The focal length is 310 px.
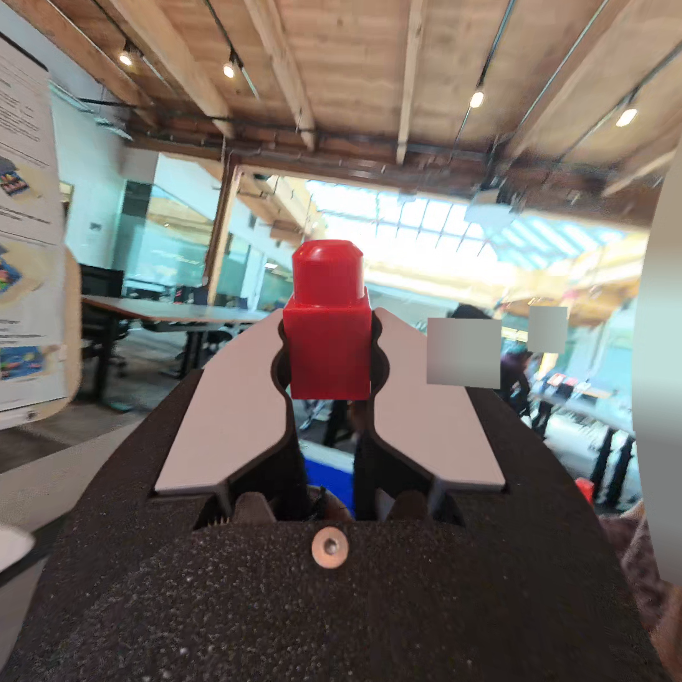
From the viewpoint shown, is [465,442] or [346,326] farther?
[346,326]

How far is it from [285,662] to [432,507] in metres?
0.038

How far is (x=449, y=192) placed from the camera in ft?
13.587

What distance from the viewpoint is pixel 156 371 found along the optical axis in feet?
11.008

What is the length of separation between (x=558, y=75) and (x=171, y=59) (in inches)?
143.40

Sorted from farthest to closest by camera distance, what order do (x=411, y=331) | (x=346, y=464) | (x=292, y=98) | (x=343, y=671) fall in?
1. (x=292, y=98)
2. (x=346, y=464)
3. (x=411, y=331)
4. (x=343, y=671)

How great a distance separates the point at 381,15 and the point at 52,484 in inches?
139.13

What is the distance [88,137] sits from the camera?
4164 millimetres

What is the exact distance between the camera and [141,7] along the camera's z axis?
259.6 cm

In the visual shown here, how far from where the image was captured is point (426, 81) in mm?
2997

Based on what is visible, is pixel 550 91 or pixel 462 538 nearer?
pixel 462 538

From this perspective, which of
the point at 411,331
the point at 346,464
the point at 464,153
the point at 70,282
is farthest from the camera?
the point at 464,153

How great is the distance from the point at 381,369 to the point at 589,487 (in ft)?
6.384

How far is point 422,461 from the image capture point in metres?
0.068

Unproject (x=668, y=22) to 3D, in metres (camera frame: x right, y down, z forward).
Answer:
(2.224, -2.176, 2.127)

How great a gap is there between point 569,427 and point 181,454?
634.4 centimetres

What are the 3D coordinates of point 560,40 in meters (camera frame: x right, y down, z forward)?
(1.680, -2.319, 2.382)

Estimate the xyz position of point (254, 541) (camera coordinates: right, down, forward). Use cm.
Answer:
(-1.4, 3.3, 5.1)

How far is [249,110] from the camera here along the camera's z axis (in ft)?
13.217

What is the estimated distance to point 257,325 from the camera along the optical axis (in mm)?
113

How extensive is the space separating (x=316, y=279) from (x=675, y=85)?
13.882 ft

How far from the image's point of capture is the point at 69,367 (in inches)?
16.02
